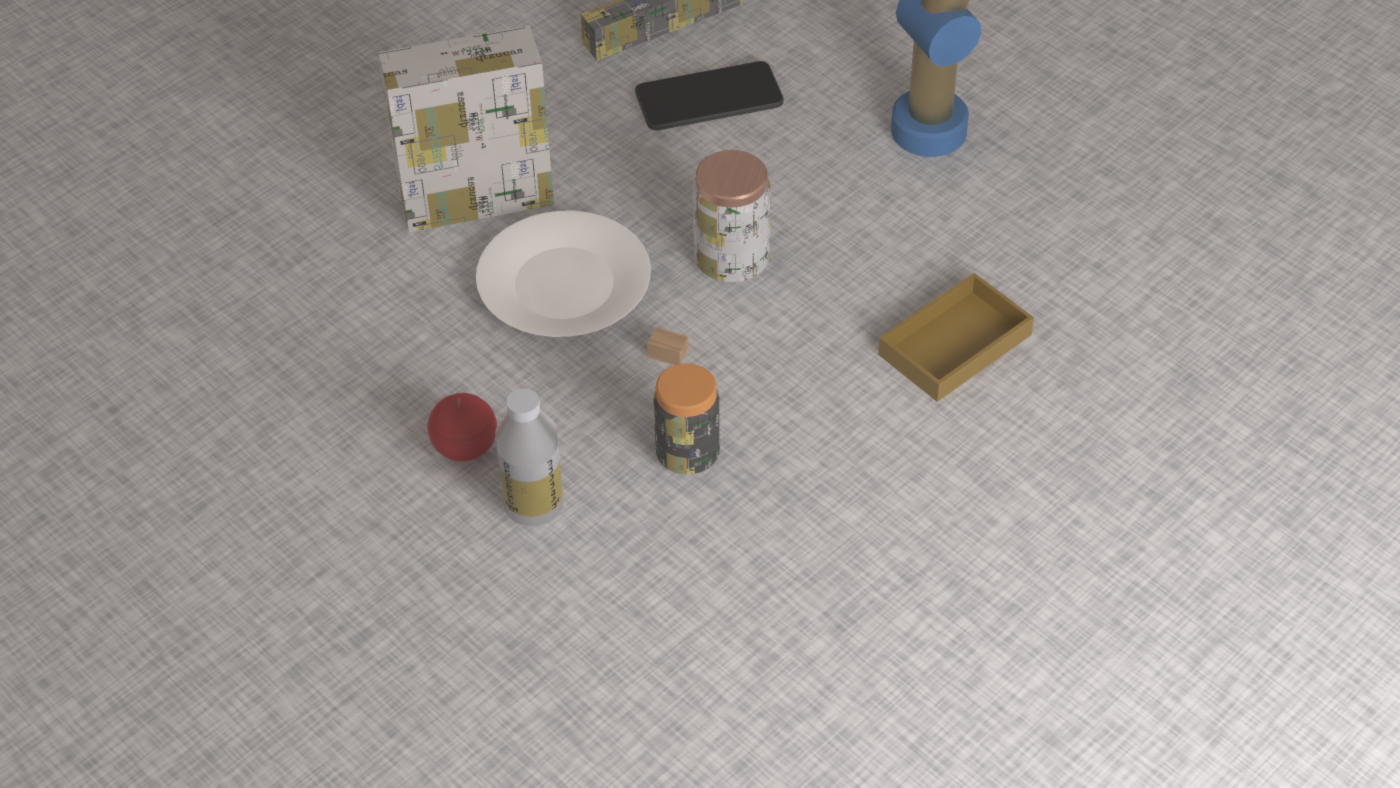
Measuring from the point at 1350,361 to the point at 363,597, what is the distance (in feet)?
3.33

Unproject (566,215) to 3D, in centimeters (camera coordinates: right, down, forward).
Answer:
(-14.3, -19.1, 241.6)

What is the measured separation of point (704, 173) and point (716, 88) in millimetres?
287

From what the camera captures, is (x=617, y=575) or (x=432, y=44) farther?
(x=432, y=44)

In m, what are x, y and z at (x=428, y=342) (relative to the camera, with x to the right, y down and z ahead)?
(-0.279, -0.053, 2.324)

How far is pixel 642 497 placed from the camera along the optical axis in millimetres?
2188

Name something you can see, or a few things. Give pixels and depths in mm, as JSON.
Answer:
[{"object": "plate", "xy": [563, 273], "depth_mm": 2380}, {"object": "phone", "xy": [708, 95], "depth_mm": 2554}]

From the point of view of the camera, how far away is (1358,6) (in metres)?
2.65

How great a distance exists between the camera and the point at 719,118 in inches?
99.91

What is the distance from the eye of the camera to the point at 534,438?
208.2 centimetres

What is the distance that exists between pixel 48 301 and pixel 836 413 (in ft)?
2.74

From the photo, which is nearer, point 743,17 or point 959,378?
point 959,378

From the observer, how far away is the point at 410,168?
2360 millimetres

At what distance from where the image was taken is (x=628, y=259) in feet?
7.81

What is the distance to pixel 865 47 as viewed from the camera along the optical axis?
2617 millimetres

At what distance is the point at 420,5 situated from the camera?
267.6cm

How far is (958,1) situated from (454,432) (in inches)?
27.45

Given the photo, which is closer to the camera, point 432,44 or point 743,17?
point 432,44
